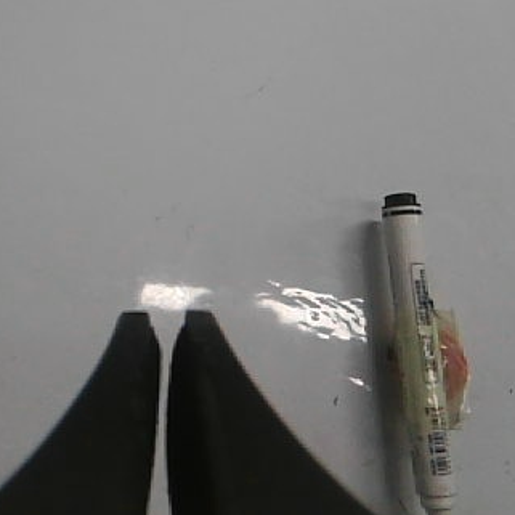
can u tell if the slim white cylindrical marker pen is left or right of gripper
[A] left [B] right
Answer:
[B] right
